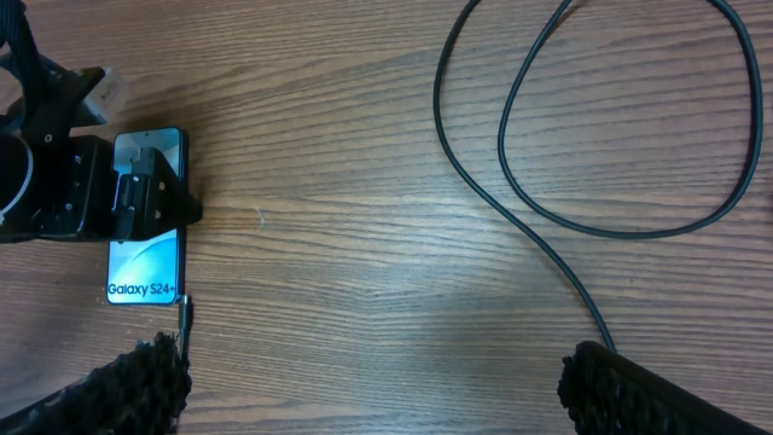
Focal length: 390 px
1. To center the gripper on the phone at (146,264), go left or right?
left
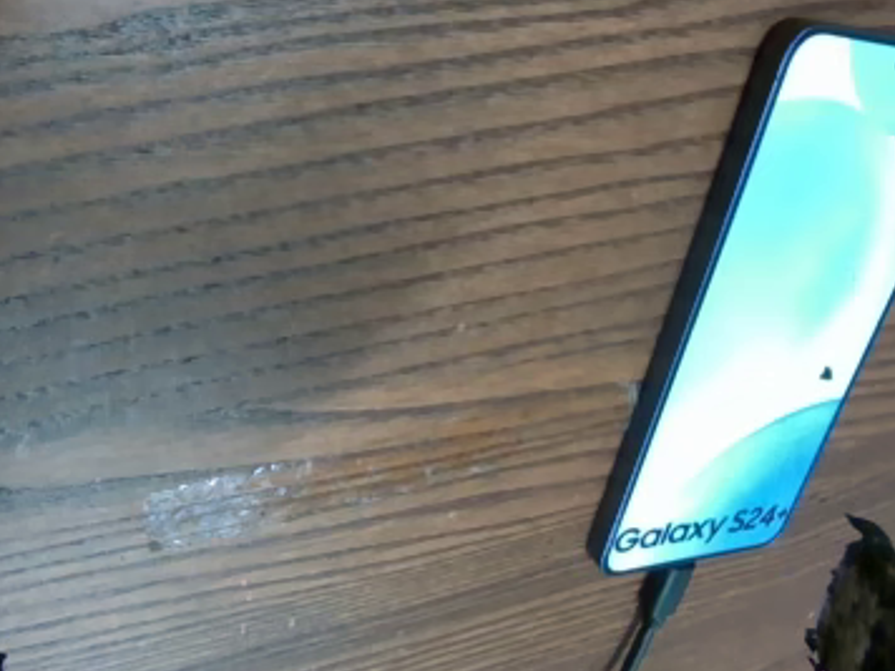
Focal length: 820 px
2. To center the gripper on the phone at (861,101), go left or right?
right
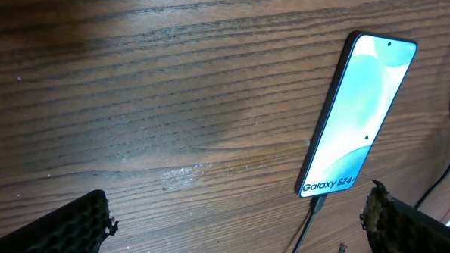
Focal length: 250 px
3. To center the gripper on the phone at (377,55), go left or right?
right
